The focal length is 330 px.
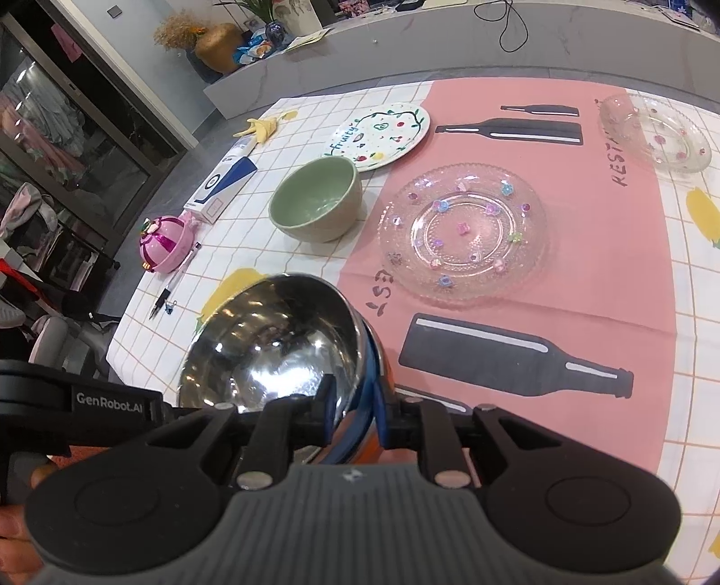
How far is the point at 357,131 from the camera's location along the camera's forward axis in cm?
42.2

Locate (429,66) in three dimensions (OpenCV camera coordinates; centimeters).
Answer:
(32.9, -104.2, 119.4)

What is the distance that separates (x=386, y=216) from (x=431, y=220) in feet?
0.160

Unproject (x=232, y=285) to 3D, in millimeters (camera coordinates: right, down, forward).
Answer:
(-143, -20, 380)

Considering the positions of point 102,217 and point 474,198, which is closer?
point 474,198

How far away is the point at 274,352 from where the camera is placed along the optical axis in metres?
0.199

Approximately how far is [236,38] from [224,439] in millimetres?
2221

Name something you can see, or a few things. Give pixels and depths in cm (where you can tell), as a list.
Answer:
- painted white plate (383, 134): 39.4 cm
- small glass dish (657, 133)
- green bowl (317, 200): 35.4 cm
- steel bowl (274, 351): 19.9 cm
- clear glass plate (463, 234)

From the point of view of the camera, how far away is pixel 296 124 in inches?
20.86

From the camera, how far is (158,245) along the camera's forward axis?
0.426 m

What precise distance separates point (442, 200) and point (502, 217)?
0.207 ft

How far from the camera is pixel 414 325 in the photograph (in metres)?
0.260

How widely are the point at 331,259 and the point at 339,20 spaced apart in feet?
5.730

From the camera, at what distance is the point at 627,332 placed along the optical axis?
0.181 m

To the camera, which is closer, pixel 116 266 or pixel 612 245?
pixel 612 245

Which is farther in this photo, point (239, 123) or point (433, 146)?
point (239, 123)

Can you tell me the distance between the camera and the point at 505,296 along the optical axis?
0.780 ft

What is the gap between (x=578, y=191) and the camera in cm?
24.7
